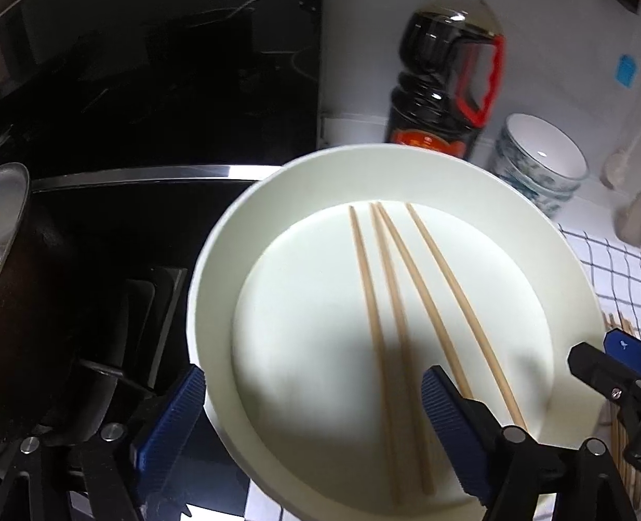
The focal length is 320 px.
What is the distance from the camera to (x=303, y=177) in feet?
0.809

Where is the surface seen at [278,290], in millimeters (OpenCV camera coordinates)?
(-31, 22, 235)

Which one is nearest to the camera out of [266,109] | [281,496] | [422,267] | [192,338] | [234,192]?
[281,496]

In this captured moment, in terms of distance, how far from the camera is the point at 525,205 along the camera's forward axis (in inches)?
9.19

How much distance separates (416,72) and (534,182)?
0.170 metres

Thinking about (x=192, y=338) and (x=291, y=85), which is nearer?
(x=192, y=338)

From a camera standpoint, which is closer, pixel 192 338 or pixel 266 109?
pixel 192 338

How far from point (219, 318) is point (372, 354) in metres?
0.105

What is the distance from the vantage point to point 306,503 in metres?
0.120

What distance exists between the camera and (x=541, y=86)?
288 millimetres

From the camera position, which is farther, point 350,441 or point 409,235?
point 409,235

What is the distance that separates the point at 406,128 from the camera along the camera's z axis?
279 millimetres

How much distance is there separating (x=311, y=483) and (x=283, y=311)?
4.70 inches

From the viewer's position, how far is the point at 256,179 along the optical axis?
335 millimetres

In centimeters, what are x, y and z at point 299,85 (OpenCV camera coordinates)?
(-1.8, -16.5, 26.8)

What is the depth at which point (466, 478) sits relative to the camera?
66 millimetres

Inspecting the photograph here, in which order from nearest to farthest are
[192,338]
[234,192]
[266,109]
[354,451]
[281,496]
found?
[281,496]
[192,338]
[354,451]
[266,109]
[234,192]

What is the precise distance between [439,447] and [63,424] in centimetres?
26.0

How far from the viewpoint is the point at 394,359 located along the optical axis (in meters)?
0.207

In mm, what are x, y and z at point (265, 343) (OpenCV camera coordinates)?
(-37, 56, 209)

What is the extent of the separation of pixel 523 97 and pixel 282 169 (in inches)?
13.06

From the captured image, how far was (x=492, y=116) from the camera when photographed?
34.2cm

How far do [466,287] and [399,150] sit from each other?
0.129 meters
